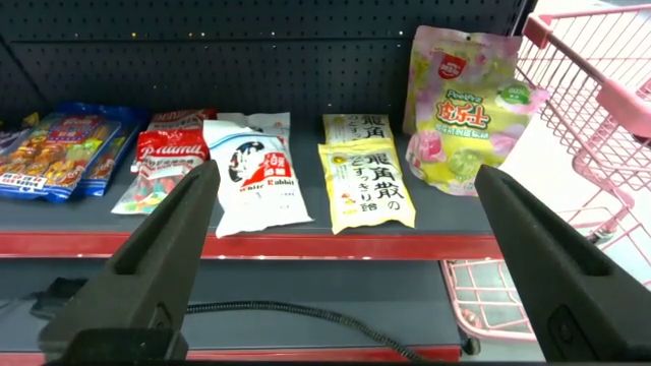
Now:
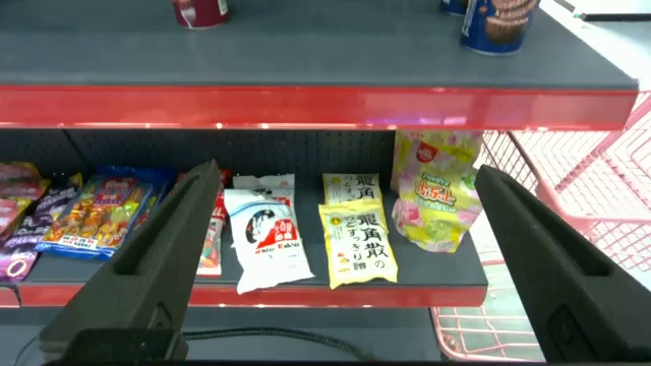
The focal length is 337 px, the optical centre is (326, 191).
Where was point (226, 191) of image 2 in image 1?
[206, 123]
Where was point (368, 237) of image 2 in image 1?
[379, 176]
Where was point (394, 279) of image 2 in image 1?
[411, 223]
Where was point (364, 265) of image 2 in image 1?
[375, 206]
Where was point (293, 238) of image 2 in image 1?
[286, 175]
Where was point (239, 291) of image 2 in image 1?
[218, 235]
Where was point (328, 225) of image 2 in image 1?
[329, 164]
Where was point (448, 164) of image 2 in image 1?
[478, 78]
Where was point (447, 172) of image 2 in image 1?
[478, 87]
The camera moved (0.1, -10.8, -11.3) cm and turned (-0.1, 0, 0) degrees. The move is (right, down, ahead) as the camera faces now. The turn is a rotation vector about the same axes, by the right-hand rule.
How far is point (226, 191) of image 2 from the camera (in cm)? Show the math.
Same point in image 1: (206, 123)
Lens distortion: small
With the camera's turn undone = (206, 123) rotated by (0.1, 0, 0) degrees = (206, 122)
Disparity in y = 122 - 191 = -69 px
Pixels from centre = 122 - 191 = -69 px
Depth = (focal length * move down - pixels from centre * move ahead) / disparity = (337 * (-10.8) - (-69) * (-11.3)) / (-69) = (-3639.6 - 779.7) / (-69) = -4419.3 / (-69) = 64.0 cm
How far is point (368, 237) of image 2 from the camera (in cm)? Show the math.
Same point in image 1: (379, 176)
Lens distortion: small
With the camera's turn undone = (379, 176) rotated by (0.1, 0, 0) degrees = (379, 175)
Disparity in y = 175 - 237 = -62 px
Pixels from centre = 175 - 191 = -16 px
Depth = (focal length * move down - pixels from centre * move ahead) / disparity = (337 * (-10.8) - (-16) * (-11.3)) / (-62) = (-3639.6 - 180.8) / (-62) = -3820.4 / (-62) = 61.6 cm
